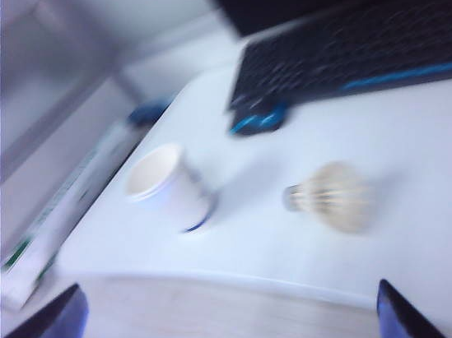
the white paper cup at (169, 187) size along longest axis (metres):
0.101
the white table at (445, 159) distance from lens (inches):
13.3
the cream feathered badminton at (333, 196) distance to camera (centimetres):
35.5
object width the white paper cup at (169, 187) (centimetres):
6.3
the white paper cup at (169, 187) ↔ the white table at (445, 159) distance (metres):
0.265
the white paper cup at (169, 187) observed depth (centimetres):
38.1
